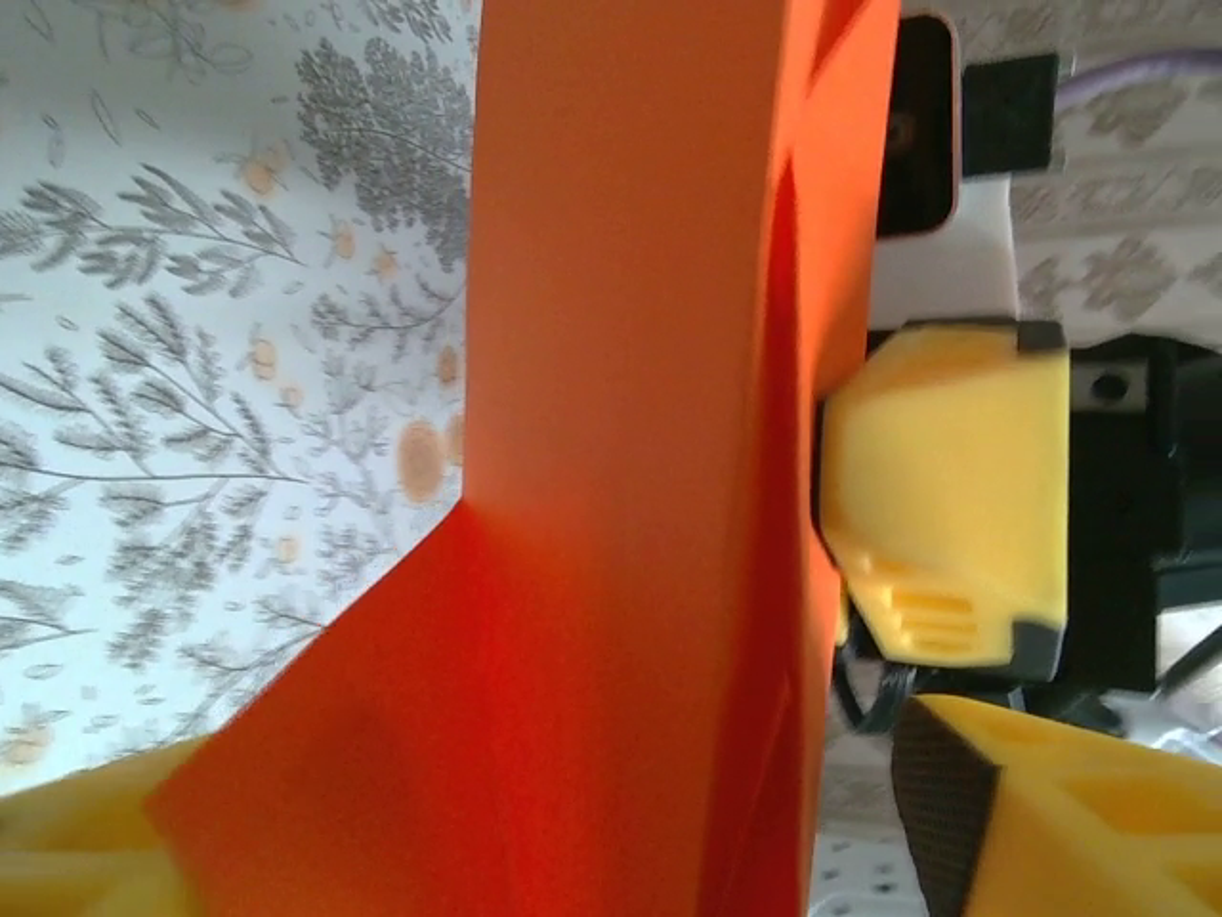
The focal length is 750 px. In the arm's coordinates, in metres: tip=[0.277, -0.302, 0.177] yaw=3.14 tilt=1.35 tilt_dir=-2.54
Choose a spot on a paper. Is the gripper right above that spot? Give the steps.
Paper: pixel (631, 478)
Going straight down, the gripper lands: left of the image
Offset right in the image ≈ -0.012 m, after correcting for the viewing angle (in raw pixels, the point is right of the landing spot)
Offset up in the image ≈ 0.031 m
Image right, in the arm's axes = (cos(yaw), sin(yaw)) = (cos(3.14), sin(3.14)) = (-1.000, 0.002)
Image up, in the arm's axes = (-sin(yaw), cos(yaw)) = (-0.002, -1.000)
Move = offset right * image right + offset up * image up = -0.012 * (-1.000, 0.002) + 0.031 * (-0.002, -1.000) = (0.012, -0.031) m
Goal = tip + move = (0.277, -0.302) + (0.012, -0.031) = (0.289, -0.333) m
Distance to move = sqrt(0.012^2 + (-0.031)^2) = 0.033 m
Lined up (within 0.02 m)? 0.033 >= 0.02, so no
